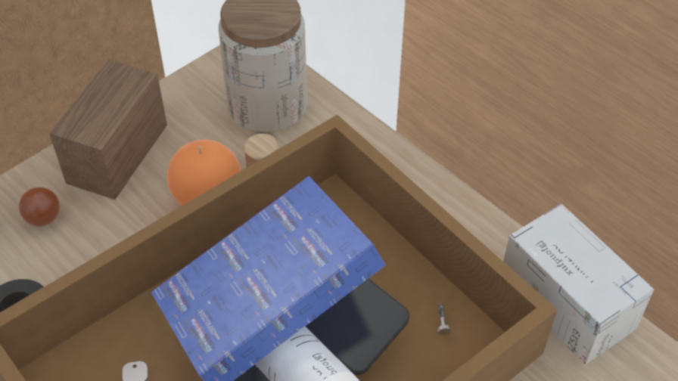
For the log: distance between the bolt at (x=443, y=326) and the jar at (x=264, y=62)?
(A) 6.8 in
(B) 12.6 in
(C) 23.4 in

(B)

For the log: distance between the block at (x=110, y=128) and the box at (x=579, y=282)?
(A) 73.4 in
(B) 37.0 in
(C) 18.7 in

(C)

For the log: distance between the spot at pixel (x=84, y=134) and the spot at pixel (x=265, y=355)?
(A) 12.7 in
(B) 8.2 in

(A)

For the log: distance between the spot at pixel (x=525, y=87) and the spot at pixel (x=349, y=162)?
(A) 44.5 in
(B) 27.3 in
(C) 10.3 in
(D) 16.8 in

(D)

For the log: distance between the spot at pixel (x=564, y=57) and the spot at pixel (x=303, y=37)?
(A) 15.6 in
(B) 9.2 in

(A)

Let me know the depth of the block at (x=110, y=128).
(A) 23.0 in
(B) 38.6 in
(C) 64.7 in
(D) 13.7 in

(B)

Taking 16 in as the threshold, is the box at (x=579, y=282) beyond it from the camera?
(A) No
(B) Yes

(B)

